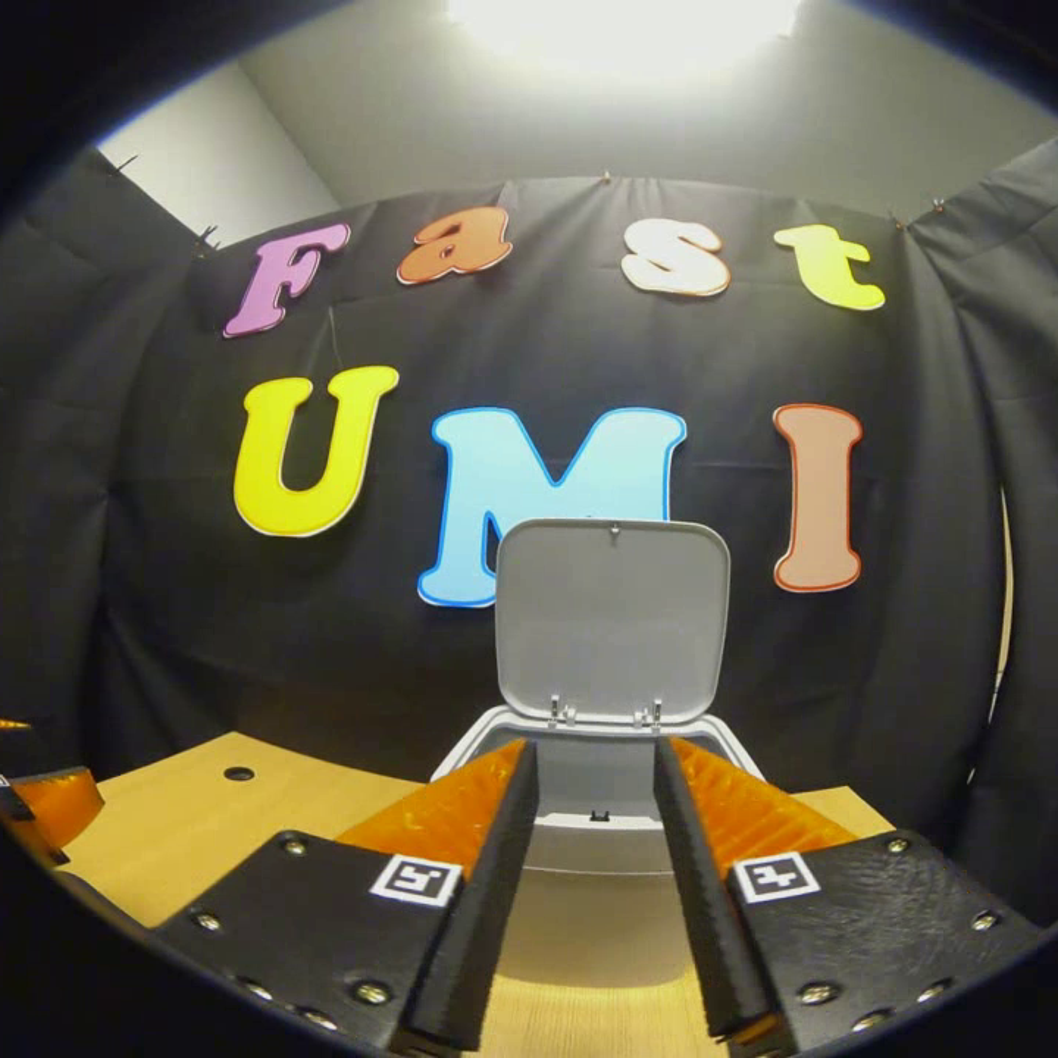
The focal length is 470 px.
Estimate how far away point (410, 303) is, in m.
0.638
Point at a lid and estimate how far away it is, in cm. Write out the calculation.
Position in the image: (613, 585)
Endpoints: (496, 618), (725, 626)
Size in pixels = sqrt((725 - 496)**2 + (626 - 618)**2) = 229 px
Actual size ~ 19.2 cm
Distance from the camera = focal length * actual size / size in pixels = 470 * 19.2 / 229 = 39.4 cm
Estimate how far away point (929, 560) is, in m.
0.587
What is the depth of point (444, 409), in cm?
61.0
